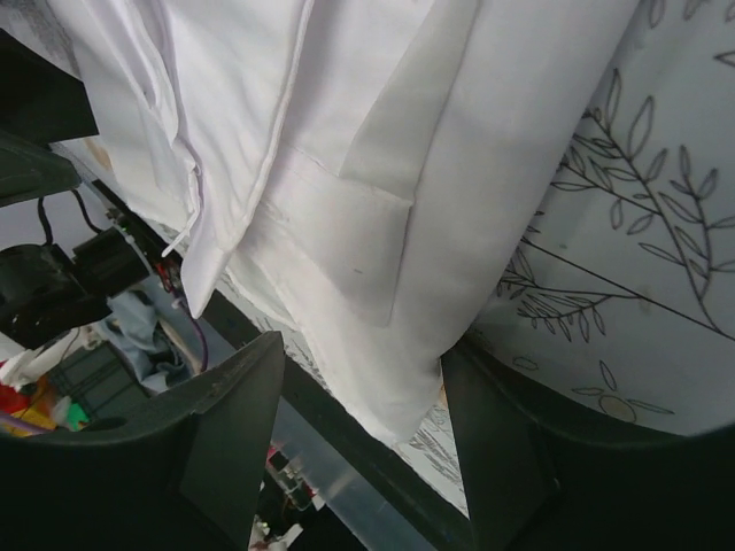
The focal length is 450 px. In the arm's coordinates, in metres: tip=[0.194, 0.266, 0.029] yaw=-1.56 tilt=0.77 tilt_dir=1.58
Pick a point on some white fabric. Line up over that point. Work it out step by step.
White fabric: at (434, 111)
Where the gripper would land: (375, 328)
Error right in the picture ≈ 0.011 m
Error up in the picture ≈ 0.080 m
Picture right, in the arm's axes = (cos(yaw), sin(yaw)) = (cos(-1.56), sin(-1.56)) = (0.011, -1.000)
Picture up, in the arm's axes = (-sin(yaw), cos(yaw)) = (1.000, 0.011)
Move = error right × picture right + error up × picture up = 0.011 × (0.011, -1.000) + 0.080 × (1.000, 0.011) = (0.080, -0.010) m
Target = tip + move = (0.194, 0.266) + (0.080, -0.010) = (0.274, 0.256) m
Distance to move = √(0.080² + (-0.010)²) = 0.081 m
Lined up before moving (within 0.02 m)? 0.081 ≥ 0.02, so no
